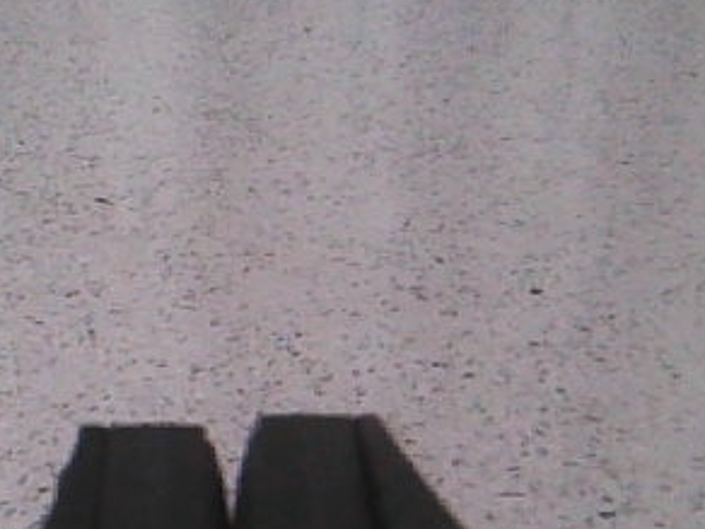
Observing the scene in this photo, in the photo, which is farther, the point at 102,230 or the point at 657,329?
the point at 102,230

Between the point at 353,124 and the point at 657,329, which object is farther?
the point at 353,124

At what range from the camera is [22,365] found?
0.27 metres

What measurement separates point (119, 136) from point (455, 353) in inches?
6.14

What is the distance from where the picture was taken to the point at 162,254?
12.59 inches

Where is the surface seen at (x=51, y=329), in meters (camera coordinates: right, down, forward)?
(-0.073, 0.016, 0.285)

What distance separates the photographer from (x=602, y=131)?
1.322ft

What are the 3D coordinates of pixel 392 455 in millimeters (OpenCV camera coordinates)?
(3, 16, 100)

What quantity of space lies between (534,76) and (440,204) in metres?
0.12

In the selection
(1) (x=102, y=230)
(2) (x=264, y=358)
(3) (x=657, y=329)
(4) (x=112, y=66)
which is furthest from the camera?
(4) (x=112, y=66)

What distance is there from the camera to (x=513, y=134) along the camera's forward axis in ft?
1.31

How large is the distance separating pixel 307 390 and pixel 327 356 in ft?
0.05

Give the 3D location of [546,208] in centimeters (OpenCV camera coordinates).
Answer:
(5.6, -1.6, 35.4)

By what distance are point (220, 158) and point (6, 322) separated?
11.0cm

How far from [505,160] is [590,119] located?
48 mm

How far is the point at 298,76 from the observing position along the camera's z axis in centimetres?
44.1

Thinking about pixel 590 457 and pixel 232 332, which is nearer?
pixel 590 457

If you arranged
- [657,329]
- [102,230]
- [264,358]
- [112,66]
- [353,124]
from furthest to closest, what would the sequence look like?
[112,66] > [353,124] > [102,230] > [657,329] > [264,358]

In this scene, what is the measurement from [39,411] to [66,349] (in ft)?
0.08

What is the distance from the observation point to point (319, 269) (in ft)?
1.04

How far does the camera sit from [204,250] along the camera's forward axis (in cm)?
32.3

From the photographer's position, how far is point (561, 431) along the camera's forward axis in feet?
0.86

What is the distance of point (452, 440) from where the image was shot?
0.26 metres
